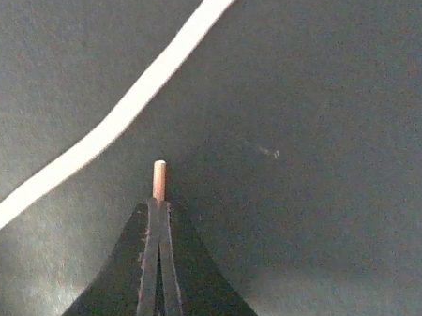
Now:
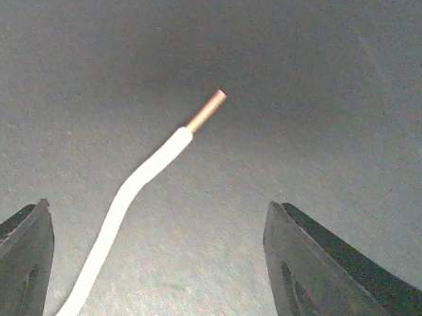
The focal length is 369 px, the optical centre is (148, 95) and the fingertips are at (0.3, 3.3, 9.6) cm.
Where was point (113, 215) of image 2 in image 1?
[208, 8]
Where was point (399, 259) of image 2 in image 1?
out of view
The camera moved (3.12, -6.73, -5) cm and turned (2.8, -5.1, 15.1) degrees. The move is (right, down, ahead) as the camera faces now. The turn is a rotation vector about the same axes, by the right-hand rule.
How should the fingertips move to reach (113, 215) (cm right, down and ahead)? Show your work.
Match in image 1: (208, 8)
Lens distortion: small
With the camera's turn undone = (208, 8) rotated by (-2.8, 5.1, -15.1) degrees = (218, 8)
Disparity in y = 8 − 215 = -207 px
Pixels from centre = 8 − 95 = -87 px
Depth = (focal length × move down − pixels from centre × move ahead) / disparity = (369 × (-6.73) − (-87) × (-5)) / (-207) = (-2483.37 − 435) / (-207) = -2918.37 / (-207) = 14.1 cm
Right of the camera = (x − centre x) × depth / focal length = (113 − 148) × 14.1 / 369 = -1.3 cm
Down from the camera = (y − centre y) × depth / focal length = (215 − 95) × 14.1 / 369 = 4.6 cm
From the fingertips = (right, down, depth) − fingertips = (-1.3, 4.6, 14.1) − (0.3, 3.3, 9.6) = (-1.6, 1.3, 4.5) cm
Between the fingers? no
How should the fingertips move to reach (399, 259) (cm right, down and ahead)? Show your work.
Match in image 1: out of view, so can't triangulate
Estimated depth ≈ 12.9 cm
Right of the camera ≈ 9.0 cm
Down from the camera ≈ 5.8 cm
From the fingertips = (right, down, depth) − fingertips = (9.0, 5.8, 12.9) − (0.3, 3.3, 9.6) = (8.7, 2.5, 3.3) cm
Between the fingers? no
